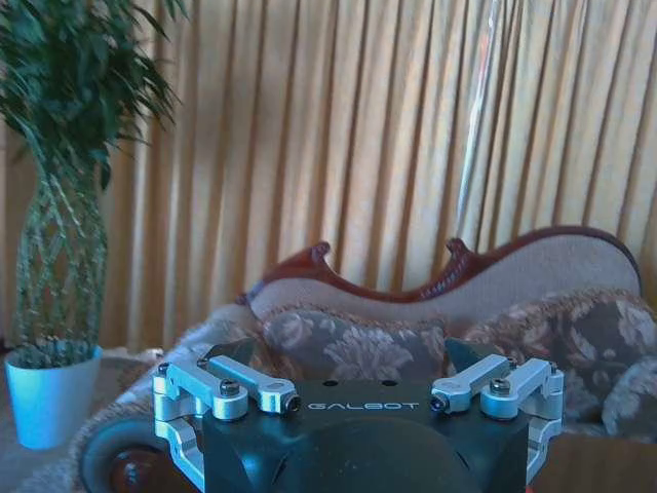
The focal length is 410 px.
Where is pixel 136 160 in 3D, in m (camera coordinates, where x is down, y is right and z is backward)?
(-0.497, -1.057, -2.197)

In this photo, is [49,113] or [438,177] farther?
[438,177]

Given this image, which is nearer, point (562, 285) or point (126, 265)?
point (562, 285)

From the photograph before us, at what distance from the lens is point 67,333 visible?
167.6 centimetres

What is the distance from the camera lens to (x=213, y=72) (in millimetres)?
2139

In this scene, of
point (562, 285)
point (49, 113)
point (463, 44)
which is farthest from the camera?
point (463, 44)

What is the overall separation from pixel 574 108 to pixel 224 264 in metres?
2.099

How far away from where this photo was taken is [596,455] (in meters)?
0.492

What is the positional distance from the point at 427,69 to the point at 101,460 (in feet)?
7.004

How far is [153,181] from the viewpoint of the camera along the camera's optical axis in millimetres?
2217

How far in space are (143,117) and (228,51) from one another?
1.860 ft

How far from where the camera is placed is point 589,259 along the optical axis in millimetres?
1639

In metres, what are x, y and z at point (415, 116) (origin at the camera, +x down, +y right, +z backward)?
(-0.718, 0.454, -2.143)

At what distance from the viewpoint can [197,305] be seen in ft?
7.601

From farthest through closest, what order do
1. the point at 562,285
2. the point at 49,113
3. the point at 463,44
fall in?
the point at 463,44 > the point at 562,285 > the point at 49,113

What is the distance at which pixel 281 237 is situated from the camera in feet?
7.453

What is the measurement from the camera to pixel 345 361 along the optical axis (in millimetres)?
1436

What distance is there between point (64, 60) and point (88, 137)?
26.4cm

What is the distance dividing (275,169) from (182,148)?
0.519 metres

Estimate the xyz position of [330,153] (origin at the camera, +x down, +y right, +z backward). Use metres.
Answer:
(-0.530, 0.001, -2.185)

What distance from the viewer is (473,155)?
7.078ft

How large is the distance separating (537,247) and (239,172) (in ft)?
4.990

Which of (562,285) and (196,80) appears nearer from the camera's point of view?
(562,285)
